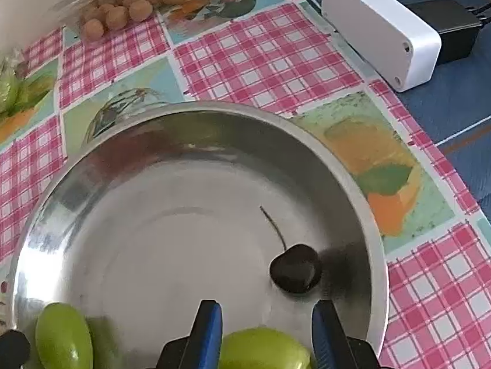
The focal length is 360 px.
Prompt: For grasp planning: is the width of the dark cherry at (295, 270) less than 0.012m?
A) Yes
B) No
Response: B

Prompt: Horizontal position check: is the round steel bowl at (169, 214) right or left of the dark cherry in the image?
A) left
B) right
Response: A

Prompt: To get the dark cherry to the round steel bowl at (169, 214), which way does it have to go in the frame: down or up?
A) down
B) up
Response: B

